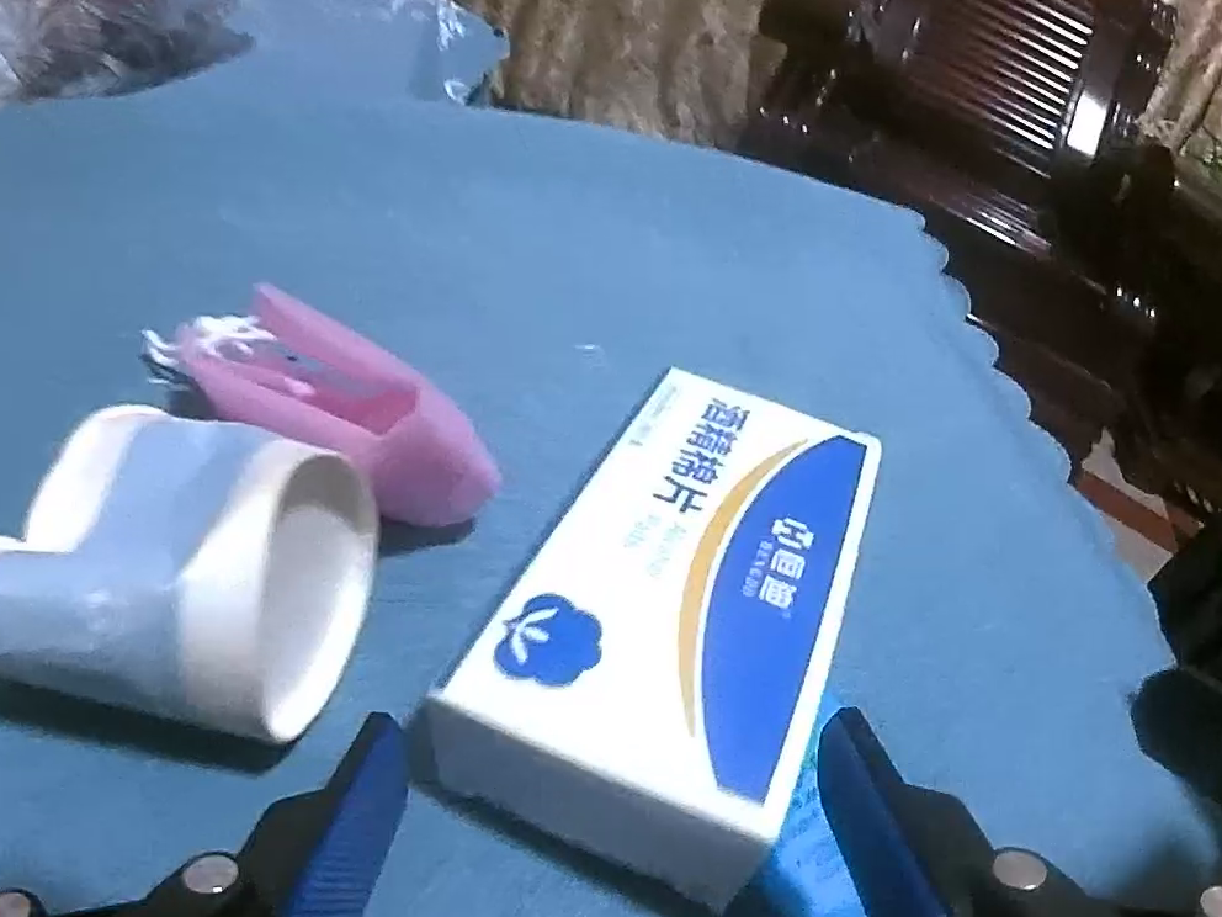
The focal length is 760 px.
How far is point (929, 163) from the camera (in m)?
1.278
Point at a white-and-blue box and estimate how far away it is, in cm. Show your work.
Location: (663, 623)
Edges: (532, 558), (824, 687)
Span in pixels = sqrt((824 - 532)**2 + (687 - 558)**2) = 319 px
True span ~ 5.3 cm
Depth = focal length * true span / span in pixels = 760 * 5.3 / 319 = 12.6 cm
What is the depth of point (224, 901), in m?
0.065
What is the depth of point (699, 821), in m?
0.101
